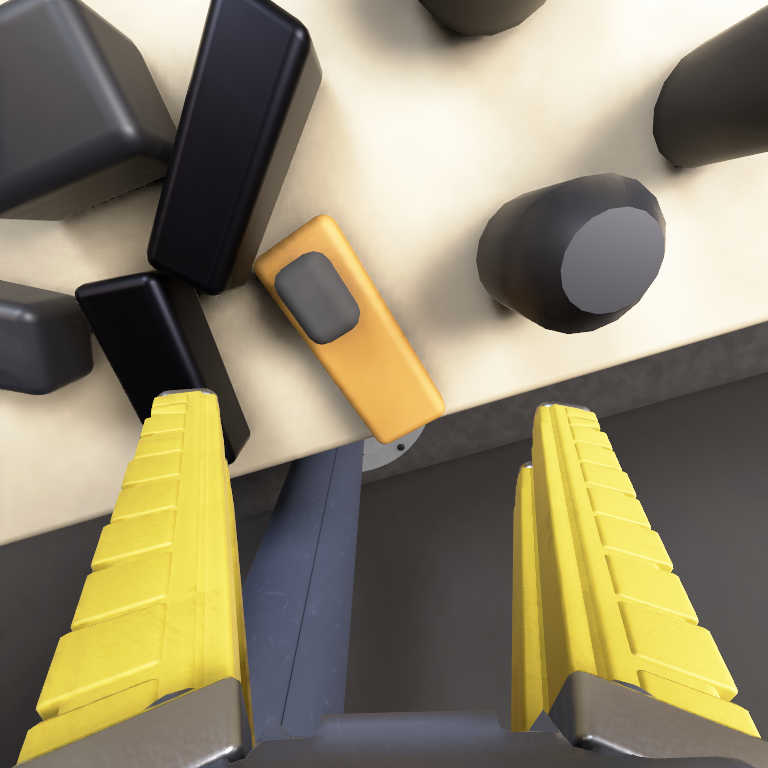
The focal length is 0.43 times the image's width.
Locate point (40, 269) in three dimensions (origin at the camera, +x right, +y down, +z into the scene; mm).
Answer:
(-234, -78, 236)

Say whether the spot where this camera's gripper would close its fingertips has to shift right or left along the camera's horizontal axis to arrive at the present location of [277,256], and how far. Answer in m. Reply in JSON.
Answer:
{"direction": "left", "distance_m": 0.063}

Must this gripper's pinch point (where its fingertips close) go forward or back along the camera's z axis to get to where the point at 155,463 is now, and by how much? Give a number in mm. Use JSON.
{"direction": "back", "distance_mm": 57}

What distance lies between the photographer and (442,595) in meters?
0.780

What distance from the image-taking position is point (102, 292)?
19.9 centimetres

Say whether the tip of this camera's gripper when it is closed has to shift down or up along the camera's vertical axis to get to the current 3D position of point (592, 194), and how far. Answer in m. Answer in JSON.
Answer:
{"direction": "up", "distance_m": 0.106}

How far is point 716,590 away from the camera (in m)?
0.625

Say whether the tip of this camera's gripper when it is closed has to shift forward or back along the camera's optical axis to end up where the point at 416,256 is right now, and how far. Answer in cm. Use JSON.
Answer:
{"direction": "forward", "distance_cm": 9.0}

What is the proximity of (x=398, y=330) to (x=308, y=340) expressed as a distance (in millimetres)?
61

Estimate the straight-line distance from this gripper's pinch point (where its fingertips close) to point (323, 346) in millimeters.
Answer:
107

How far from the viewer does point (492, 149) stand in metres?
0.211

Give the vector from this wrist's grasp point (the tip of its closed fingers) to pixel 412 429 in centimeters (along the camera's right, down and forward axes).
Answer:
(2.3, 1.1, 11.5)

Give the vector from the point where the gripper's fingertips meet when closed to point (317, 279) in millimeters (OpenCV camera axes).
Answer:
(-34, -80, 44)

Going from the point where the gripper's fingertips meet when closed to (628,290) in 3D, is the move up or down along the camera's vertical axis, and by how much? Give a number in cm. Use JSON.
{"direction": "up", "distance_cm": 6.6}

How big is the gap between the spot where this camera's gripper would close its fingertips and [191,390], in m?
0.074

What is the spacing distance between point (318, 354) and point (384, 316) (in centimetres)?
5.2

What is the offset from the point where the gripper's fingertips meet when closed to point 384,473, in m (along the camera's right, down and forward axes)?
(0.004, 0.290, 1.068)

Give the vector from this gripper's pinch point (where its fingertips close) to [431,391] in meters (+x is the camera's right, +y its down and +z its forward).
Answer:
(0.036, -0.018, 0.104)

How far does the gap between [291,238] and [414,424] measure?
14.9 cm

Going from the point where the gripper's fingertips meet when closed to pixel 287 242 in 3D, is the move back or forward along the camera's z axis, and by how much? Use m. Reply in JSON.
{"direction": "forward", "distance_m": 0.063}
